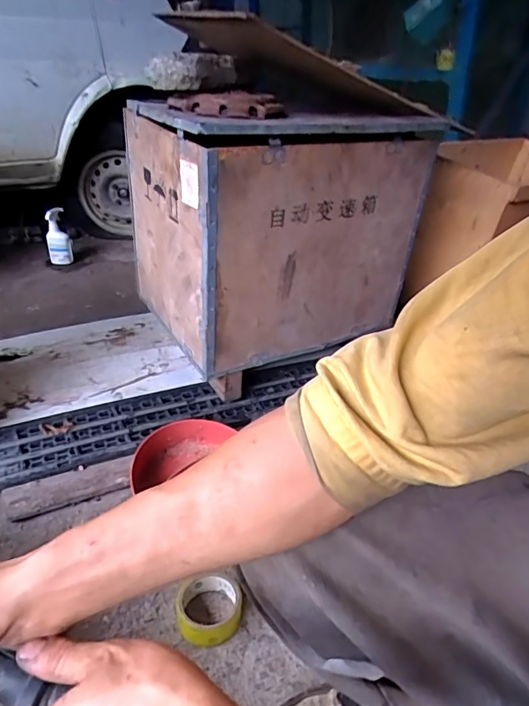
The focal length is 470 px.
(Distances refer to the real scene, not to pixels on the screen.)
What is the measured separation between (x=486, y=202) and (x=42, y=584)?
4.451 feet

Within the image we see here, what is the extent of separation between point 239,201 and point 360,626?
28.49 inches

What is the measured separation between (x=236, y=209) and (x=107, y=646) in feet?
2.441

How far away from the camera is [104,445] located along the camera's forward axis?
1.018 meters

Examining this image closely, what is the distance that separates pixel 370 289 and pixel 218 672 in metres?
0.862

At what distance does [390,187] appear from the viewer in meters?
1.021

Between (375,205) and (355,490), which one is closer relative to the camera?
(355,490)

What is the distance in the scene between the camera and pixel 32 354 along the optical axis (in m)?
1.317

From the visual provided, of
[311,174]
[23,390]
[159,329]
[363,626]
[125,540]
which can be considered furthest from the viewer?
[159,329]

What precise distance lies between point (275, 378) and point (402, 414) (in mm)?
972

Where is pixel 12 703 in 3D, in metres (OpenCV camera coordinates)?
(-0.146, 0.203, 0.271)

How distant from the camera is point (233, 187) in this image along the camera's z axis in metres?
0.838

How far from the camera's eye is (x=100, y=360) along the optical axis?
1.275 meters

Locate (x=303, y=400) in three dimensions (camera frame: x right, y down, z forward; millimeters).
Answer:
(26, 32, 311)

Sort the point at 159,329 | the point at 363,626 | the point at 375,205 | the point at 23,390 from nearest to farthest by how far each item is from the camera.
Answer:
the point at 363,626 → the point at 375,205 → the point at 23,390 → the point at 159,329

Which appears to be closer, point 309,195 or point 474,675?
point 474,675

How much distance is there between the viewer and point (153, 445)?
96.7cm

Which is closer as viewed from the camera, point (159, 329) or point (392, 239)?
point (392, 239)

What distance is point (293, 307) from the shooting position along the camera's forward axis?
1.091 metres

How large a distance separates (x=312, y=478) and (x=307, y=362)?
1.013m

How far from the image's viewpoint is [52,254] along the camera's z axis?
6.615 feet

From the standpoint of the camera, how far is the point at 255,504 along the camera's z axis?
29.1 centimetres

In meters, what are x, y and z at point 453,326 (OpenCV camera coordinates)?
(0.108, -0.015, 0.268)
